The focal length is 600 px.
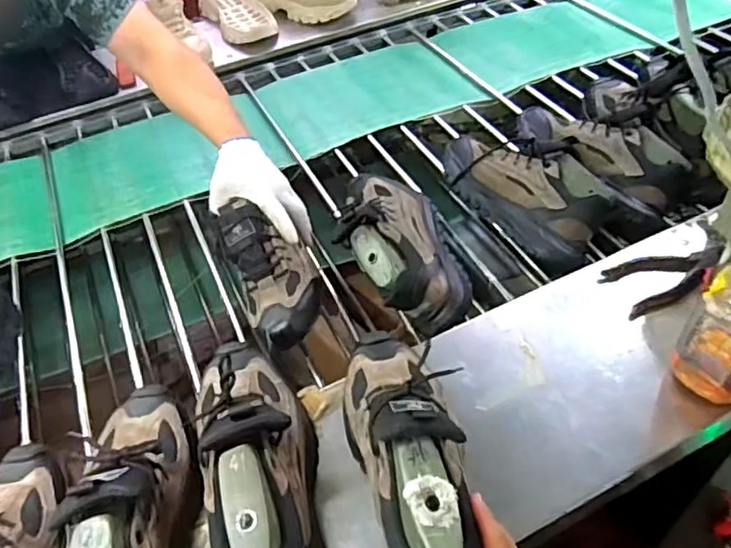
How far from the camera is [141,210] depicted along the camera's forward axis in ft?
3.427

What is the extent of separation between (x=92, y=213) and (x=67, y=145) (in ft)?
0.914

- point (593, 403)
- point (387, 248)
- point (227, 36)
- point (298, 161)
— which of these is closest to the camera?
point (593, 403)

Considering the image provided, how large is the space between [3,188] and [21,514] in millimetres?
793

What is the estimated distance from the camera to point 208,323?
1.297m

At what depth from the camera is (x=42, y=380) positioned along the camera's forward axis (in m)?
1.259

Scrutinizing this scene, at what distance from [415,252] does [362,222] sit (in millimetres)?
83

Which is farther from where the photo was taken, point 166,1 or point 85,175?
point 166,1

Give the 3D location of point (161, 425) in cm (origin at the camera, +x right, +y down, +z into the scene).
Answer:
(-20.7, 15.2, 61.7)

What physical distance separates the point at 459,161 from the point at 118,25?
612 millimetres

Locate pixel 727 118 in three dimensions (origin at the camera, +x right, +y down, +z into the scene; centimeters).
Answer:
(43.3, -18.9, 72.5)

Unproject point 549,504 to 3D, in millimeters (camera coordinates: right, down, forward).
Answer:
(188, 234, 647)

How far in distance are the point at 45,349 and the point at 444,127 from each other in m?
0.962

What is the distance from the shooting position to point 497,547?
0.513 metres

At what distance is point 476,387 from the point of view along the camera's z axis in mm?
732

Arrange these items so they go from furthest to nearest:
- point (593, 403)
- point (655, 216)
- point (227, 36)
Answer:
1. point (227, 36)
2. point (655, 216)
3. point (593, 403)

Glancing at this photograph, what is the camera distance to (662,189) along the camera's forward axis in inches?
36.07

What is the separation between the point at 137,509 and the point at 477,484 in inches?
13.56

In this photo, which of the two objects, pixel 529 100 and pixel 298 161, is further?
pixel 529 100

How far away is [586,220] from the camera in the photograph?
0.867 m

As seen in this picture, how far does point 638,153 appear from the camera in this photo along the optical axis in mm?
937

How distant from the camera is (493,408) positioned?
0.715m
